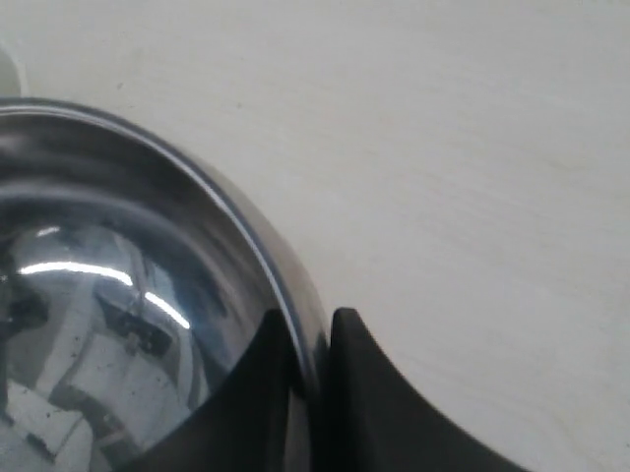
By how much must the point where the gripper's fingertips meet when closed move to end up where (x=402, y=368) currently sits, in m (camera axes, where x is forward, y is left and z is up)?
(0.051, -0.032, -0.021)

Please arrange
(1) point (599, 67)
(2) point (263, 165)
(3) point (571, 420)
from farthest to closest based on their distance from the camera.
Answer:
1. (2) point (263, 165)
2. (1) point (599, 67)
3. (3) point (571, 420)

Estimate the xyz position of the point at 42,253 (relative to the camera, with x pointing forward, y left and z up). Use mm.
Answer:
(157, 87, -12)

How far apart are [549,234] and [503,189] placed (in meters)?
0.022

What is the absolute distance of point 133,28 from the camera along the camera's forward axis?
0.271 metres

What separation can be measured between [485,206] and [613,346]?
0.059m

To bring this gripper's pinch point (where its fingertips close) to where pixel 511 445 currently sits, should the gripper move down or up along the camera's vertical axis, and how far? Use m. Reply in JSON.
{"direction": "down", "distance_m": 0.040}

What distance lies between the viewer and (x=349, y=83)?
21.1cm

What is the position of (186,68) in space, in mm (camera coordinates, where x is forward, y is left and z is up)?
(248, 65, 76)

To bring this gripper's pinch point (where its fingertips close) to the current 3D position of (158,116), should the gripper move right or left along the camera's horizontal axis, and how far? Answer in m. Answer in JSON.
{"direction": "left", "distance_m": 0.077}

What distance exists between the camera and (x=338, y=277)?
7.43 inches

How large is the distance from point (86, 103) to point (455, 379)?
232 mm

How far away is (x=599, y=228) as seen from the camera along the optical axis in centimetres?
16.1

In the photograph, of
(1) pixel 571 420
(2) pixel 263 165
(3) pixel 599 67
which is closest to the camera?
(1) pixel 571 420

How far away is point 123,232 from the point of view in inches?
5.88

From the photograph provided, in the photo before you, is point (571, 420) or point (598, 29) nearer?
point (571, 420)

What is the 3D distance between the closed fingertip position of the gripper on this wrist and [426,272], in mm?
71

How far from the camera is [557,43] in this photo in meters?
0.183

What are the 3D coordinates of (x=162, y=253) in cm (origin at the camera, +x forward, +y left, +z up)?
(14.8, 4.6, -1.1)

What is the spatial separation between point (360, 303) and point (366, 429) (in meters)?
0.115

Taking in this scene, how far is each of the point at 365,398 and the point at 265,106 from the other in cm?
17.0

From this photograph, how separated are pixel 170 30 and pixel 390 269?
0.176m

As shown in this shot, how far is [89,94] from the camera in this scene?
269 mm

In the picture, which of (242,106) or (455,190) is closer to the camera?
(455,190)

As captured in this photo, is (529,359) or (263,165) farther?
(263,165)

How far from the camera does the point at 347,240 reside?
191mm

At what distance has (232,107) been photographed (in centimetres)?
23.1
